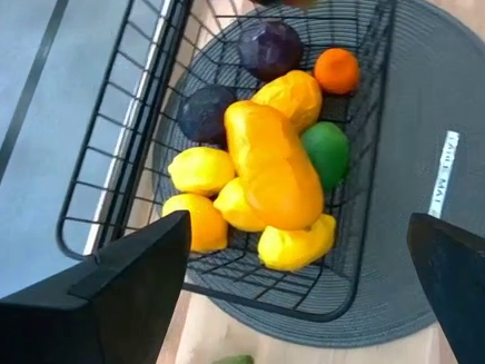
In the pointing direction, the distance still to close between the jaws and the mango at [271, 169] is 0.164 meters.
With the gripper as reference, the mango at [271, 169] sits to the left.
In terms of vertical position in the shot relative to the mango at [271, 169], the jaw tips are further down.
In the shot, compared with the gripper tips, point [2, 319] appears lower.
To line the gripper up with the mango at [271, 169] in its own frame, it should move 0.013 meters to the left and 0.041 meters down.
